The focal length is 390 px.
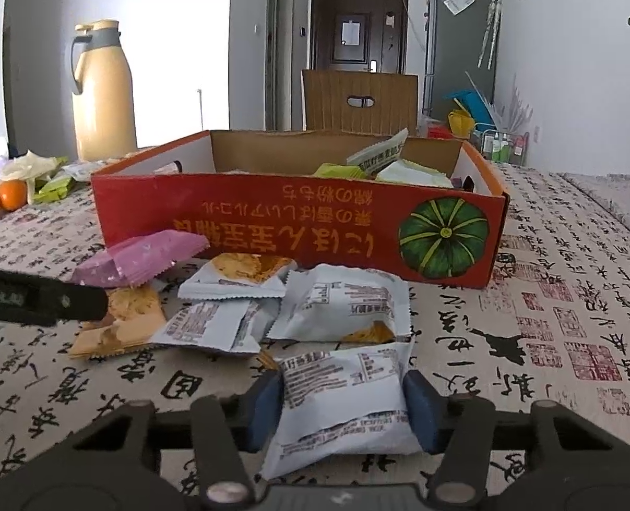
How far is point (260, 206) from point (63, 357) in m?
0.16

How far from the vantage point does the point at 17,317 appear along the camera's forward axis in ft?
0.40

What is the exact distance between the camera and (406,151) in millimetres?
436

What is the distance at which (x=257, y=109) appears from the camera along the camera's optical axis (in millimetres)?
3298

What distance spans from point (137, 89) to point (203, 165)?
9.708 feet

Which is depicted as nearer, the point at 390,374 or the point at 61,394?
the point at 390,374

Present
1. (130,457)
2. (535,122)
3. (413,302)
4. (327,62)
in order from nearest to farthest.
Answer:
(130,457) → (413,302) → (535,122) → (327,62)

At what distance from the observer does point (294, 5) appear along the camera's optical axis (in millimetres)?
3681

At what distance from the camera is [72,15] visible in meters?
2.56

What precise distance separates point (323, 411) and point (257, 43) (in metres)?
3.55

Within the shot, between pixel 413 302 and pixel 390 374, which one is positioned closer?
pixel 390 374

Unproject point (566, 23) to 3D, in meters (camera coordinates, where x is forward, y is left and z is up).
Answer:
(1.189, -1.045, 1.038)

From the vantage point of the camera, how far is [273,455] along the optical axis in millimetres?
115

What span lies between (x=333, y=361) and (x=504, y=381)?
0.325ft

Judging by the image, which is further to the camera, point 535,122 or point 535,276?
point 535,122

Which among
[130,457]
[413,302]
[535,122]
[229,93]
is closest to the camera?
[130,457]

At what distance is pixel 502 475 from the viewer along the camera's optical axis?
123 mm

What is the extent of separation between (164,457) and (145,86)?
329.6cm

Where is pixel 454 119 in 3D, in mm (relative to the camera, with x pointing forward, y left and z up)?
(2468, -952, 963)

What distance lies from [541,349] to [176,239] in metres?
0.24

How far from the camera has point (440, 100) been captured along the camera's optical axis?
110.11 inches

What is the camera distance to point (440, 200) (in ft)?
0.76

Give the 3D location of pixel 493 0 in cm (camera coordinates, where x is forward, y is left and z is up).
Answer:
(231.8, -132.9, 203.6)
